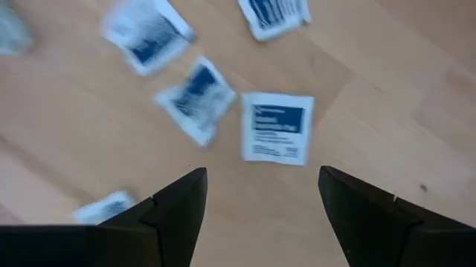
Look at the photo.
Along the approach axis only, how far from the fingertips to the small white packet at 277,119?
3 inches
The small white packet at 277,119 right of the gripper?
yep
